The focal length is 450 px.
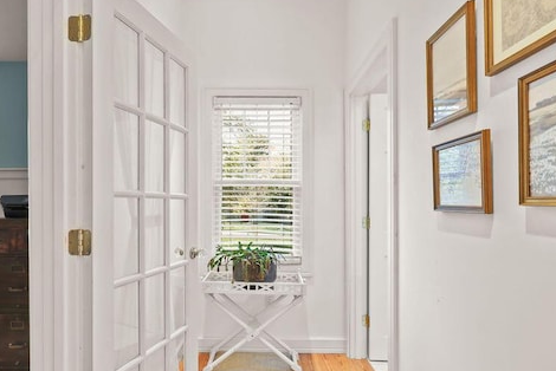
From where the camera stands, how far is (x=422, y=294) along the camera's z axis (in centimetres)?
186

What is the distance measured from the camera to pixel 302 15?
3.53 metres

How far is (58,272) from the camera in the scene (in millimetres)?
1591

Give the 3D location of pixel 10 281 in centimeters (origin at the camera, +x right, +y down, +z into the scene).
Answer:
(-170, 61, 275)

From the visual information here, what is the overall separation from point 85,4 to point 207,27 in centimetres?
197

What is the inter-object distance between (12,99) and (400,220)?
3188 millimetres

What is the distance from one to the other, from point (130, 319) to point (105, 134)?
0.77 m

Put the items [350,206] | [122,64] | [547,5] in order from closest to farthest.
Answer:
[547,5] < [122,64] < [350,206]

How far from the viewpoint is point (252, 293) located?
10.3 feet

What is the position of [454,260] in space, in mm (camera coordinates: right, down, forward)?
(603, 258, 1556)

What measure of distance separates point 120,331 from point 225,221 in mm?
1779

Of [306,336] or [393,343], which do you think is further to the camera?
[306,336]

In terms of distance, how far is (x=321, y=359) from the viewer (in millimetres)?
3311

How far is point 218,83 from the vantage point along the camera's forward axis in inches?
138

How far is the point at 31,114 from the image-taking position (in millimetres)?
1606

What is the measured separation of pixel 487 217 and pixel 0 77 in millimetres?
3777

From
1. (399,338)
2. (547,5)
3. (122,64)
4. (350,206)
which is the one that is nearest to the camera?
(547,5)

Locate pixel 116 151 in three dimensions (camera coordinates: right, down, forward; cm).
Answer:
(-64, -13, 175)

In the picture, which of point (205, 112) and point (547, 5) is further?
point (205, 112)

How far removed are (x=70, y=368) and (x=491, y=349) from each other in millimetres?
1425

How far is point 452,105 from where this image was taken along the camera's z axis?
5.15 ft

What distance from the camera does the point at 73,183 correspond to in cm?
162

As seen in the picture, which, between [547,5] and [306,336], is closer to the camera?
[547,5]
